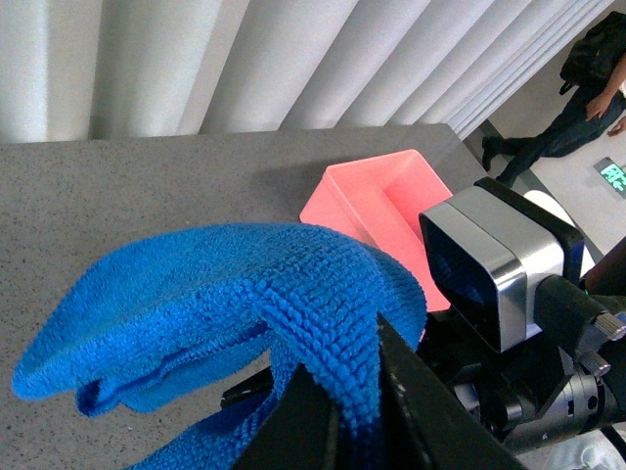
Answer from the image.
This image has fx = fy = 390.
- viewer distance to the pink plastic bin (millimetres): 725
